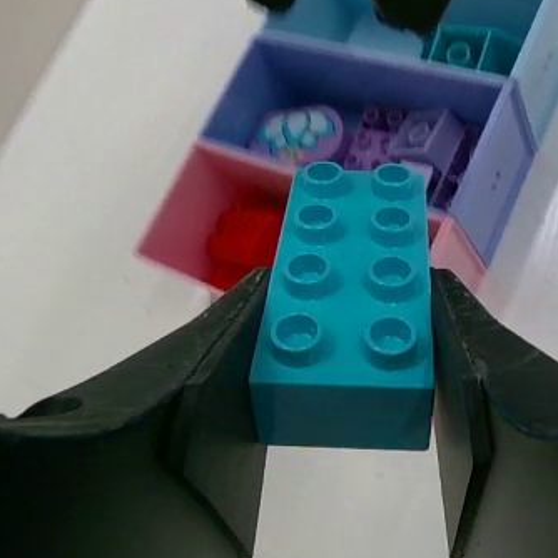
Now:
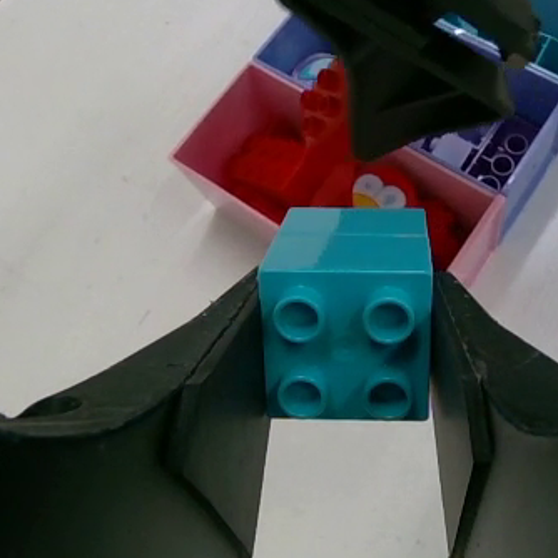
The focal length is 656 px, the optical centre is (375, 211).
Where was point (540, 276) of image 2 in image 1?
[538, 290]
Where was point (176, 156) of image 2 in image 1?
[140, 250]
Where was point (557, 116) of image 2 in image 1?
[502, 118]
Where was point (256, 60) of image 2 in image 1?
[203, 139]
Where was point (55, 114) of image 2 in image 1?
[64, 233]
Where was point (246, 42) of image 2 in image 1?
hidden
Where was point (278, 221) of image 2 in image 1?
hidden
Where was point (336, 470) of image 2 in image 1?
[358, 542]
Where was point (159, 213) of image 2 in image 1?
[161, 306]
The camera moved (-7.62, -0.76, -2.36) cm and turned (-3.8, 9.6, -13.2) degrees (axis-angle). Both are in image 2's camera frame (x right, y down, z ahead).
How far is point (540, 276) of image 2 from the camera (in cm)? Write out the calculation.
In image 1: (538, 290)
Lens distortion: small
Corrected for the turn = (538, 290) rotated by (3.8, -9.6, 13.2) degrees = (409, 267)
Shift in x = 409 - 540 = -131 px
Pixels from centre = 409 - 375 = 34 px
Depth = (focal length * move right - pixels from centre * move ahead) / shift = (656 * (-7.62) - 34 * (-2.36)) / (-131) = (-4998.72 - (-80.24)) / (-131) = -4918.48 / (-131) = 37.5 cm
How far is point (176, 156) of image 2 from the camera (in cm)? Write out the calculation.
In image 1: (140, 250)
Lens distortion: small
Corrected for the turn = (140, 250) rotated by (3.8, -9.6, 13.2) degrees = (10, 136)
Shift in x = 10 - 176 = -166 px
Pixels from centre = 10 - 375 = -365 px
Depth = (focal length * move right - pixels from centre * move ahead) / shift = (656 * (-7.62) - (-365) * (-2.36)) / (-166) = (-4998.72 - 861.4) / (-166) = -5860.12 / (-166) = 35.3 cm
